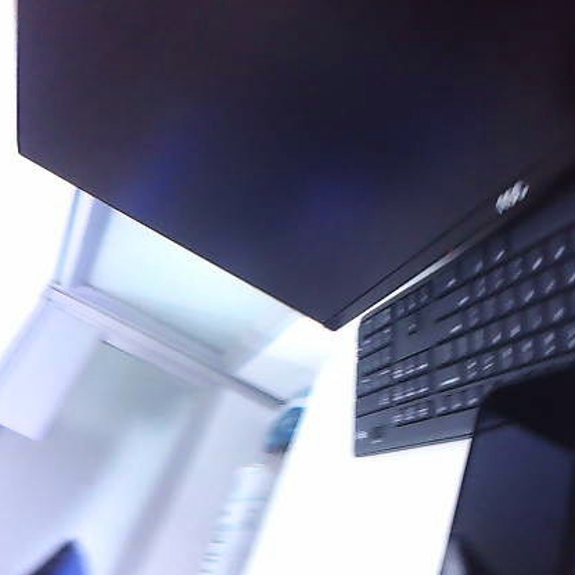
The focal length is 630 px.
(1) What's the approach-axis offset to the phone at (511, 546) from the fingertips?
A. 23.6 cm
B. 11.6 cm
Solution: B.
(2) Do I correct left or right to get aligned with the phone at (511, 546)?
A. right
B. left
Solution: A.
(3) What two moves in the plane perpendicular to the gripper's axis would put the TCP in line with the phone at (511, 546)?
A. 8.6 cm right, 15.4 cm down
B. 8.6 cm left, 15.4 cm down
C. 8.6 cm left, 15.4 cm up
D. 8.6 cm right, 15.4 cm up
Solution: A.
